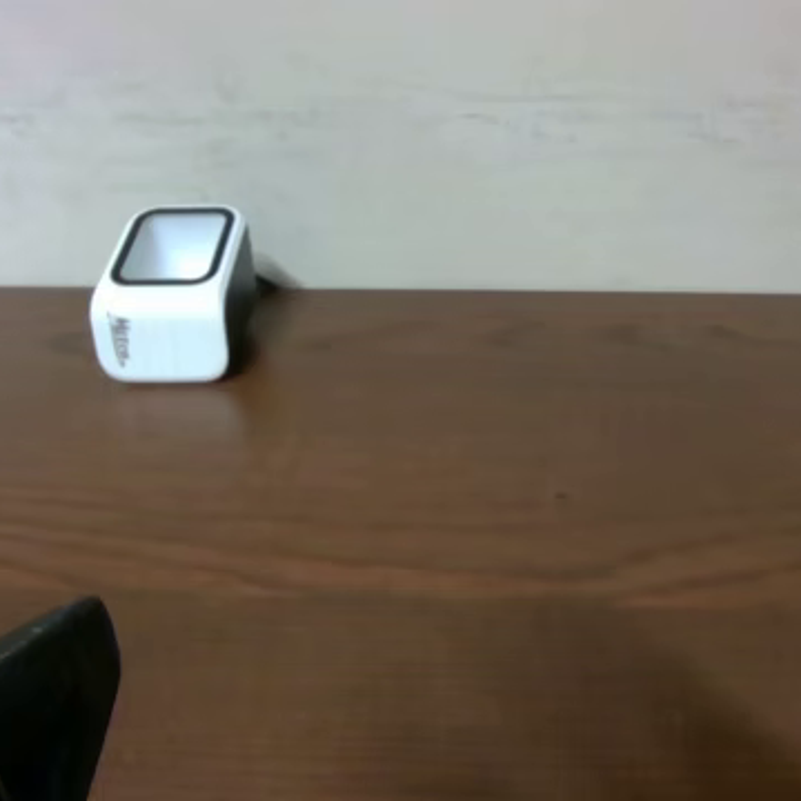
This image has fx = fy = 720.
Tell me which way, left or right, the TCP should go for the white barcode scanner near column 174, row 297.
Left
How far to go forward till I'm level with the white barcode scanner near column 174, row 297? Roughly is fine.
Roughly 37 cm
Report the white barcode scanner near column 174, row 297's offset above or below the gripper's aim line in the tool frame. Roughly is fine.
Down 6 cm
